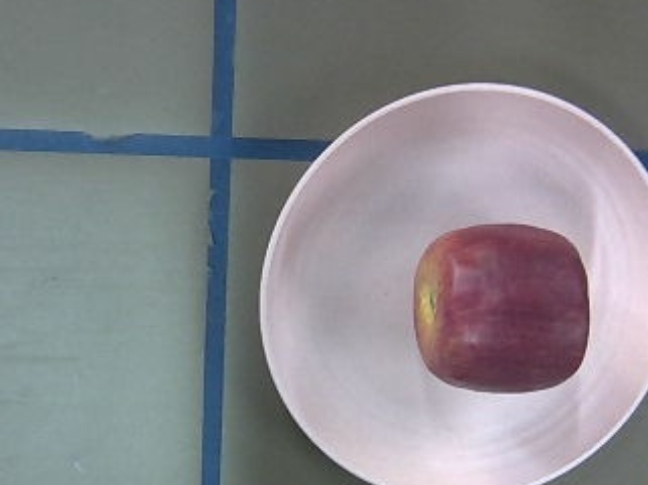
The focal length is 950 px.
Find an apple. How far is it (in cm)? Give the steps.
Pixel: (501, 287)
Opposite edges: (414, 308), (588, 308)
Apparent span = 588 - 414 = 174 px
Physical span: about 7.5 cm
Depth = focal length * physical span / apparent span = 950 * 7.5 / 174 = 40.9 cm
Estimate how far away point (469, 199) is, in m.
0.448
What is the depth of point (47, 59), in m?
0.427
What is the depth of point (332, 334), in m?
0.457
